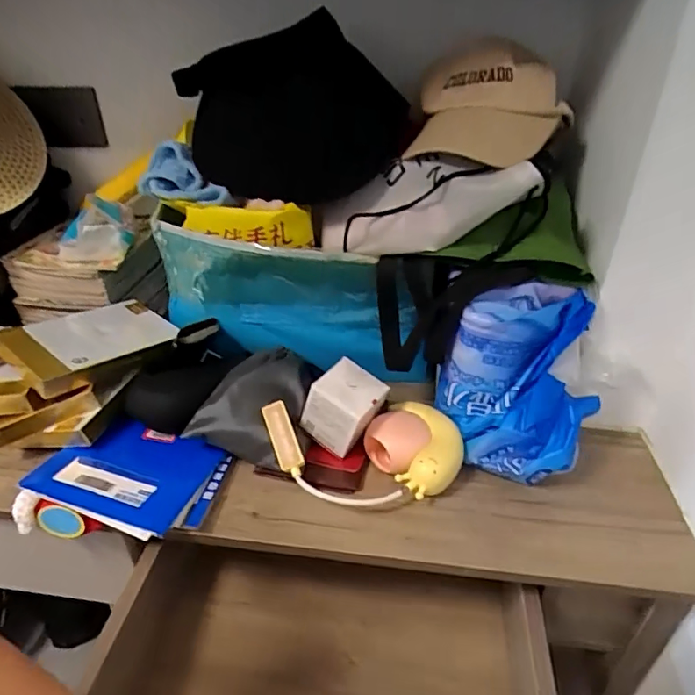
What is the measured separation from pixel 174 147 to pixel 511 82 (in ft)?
1.360

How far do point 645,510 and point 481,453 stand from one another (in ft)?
0.572

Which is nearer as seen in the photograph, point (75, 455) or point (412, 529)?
point (412, 529)

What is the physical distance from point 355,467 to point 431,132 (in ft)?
1.305

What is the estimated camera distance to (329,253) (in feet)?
1.902

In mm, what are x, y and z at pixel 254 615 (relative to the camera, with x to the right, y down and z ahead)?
(-110, 318, 603)

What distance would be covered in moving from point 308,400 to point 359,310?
15.1cm

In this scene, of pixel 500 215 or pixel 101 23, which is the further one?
pixel 101 23

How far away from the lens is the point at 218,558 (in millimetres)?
657

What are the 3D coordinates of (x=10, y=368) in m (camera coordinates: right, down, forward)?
(-0.394, 0.025, 0.593)

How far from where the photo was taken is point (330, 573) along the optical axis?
0.652 meters

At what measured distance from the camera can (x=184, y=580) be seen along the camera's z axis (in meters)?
0.613

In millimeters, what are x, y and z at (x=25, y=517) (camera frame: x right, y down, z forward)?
(-325, 171, 512)

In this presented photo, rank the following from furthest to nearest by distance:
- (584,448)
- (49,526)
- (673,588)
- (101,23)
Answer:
(101,23) > (584,448) > (49,526) > (673,588)

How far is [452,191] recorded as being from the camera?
52.4 centimetres

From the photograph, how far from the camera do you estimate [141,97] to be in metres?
0.709

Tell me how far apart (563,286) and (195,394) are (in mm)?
434

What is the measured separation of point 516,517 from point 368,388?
0.664ft

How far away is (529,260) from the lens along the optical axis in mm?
538

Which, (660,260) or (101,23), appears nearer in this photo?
(660,260)

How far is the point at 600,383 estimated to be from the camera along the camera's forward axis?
53.1cm

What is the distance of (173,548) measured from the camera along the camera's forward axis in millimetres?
628

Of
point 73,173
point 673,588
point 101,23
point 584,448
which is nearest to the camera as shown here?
point 673,588
